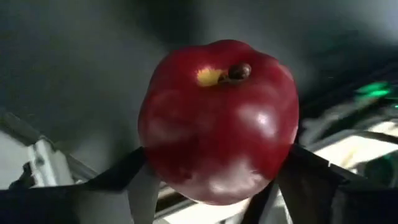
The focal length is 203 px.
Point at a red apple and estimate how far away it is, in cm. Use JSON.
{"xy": [217, 118], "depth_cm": 6.7}
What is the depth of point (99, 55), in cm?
15.8
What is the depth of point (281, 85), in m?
0.074
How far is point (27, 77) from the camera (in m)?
0.158
